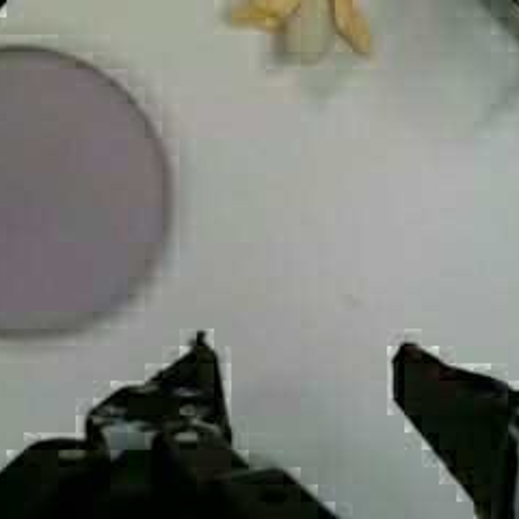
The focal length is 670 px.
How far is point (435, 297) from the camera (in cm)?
50.5
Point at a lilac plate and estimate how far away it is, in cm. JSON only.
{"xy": [24, 189], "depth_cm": 47.6}
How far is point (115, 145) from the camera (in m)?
0.482
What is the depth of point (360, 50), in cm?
50.0
